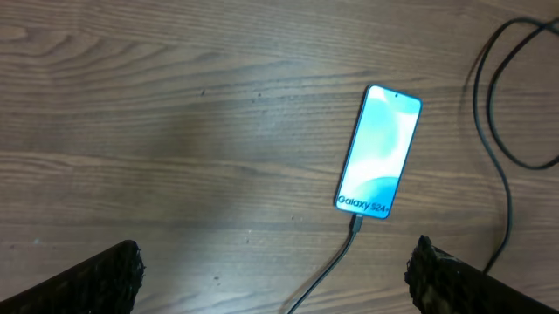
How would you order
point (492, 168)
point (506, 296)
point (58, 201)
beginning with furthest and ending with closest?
point (492, 168) > point (58, 201) > point (506, 296)

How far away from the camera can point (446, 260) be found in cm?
8.0

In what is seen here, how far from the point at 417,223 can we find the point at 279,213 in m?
0.190

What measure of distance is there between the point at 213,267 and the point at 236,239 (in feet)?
0.142

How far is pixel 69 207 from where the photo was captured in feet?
0.997

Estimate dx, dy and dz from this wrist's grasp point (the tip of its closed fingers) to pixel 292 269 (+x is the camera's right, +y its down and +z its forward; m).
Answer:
(0.016, 0.108, 0.262)

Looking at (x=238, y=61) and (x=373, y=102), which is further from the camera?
(x=373, y=102)

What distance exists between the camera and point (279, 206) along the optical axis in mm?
344

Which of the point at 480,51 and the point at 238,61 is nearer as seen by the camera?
the point at 238,61

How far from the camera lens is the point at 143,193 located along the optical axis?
12.41 inches

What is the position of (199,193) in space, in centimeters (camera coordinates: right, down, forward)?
(-9.3, 4.1, 32.6)

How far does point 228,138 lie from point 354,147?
0.150 metres

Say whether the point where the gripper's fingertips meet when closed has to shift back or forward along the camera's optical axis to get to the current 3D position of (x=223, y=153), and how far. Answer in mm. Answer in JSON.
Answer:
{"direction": "forward", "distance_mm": 229}

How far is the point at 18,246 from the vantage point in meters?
0.301

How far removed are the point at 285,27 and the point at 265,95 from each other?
7.9cm

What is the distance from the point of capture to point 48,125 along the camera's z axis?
29.0 cm

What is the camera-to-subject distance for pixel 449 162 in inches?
14.83

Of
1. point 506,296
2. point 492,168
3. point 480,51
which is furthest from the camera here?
point 492,168

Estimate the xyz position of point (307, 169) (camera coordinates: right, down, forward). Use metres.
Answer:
(0.033, 0.015, 0.344)

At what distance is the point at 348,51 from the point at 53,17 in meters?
0.311

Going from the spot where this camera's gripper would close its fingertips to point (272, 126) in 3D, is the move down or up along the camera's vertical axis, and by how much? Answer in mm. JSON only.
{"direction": "up", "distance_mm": 69}

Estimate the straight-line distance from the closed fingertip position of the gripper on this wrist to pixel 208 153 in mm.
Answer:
243

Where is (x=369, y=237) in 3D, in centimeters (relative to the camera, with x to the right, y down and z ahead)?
(11.7, 10.5, 37.0)

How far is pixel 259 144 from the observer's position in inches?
13.01

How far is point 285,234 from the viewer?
35.0 centimetres

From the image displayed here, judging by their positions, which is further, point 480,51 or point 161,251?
point 480,51

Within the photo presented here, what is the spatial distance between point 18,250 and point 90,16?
0.259m
